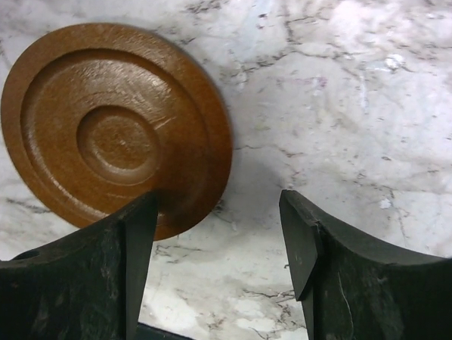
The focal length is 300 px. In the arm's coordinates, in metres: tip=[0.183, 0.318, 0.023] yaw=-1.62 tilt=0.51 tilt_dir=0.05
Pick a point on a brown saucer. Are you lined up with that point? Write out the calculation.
Brown saucer: pixel (113, 116)
Going straight down, the gripper lands at: (219, 196)
Offset right in the image ≈ -0.050 m
Offset up in the image ≈ 0.039 m
Image right, in the arm's axes = (cos(yaw), sin(yaw)) = (cos(-1.62), sin(-1.62)) = (-0.049, -0.999)
Image up, in the arm's axes = (-sin(yaw), cos(yaw)) = (0.999, -0.049)
Move = offset right × image right + offset up × image up = -0.050 × (-0.049, -0.999) + 0.039 × (0.999, -0.049) = (0.041, 0.048) m
New position = tip + move = (0.183, 0.318) + (0.041, 0.048) = (0.224, 0.366) m
Length of the move = √(0.041² + 0.048²) = 0.063 m
Lined up (within 0.02 m)? 0.063 ≥ 0.02, so no
